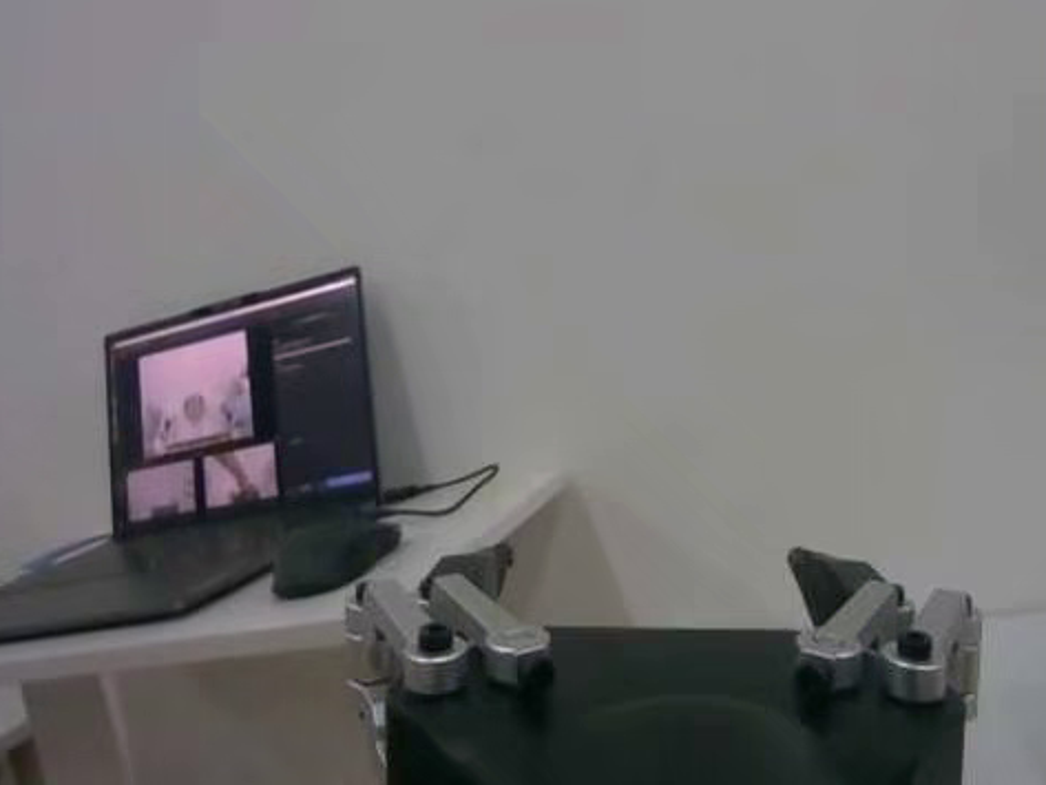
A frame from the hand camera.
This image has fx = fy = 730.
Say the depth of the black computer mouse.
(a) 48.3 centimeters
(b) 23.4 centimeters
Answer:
(a)
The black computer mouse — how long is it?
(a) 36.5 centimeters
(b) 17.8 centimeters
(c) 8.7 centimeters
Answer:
(c)
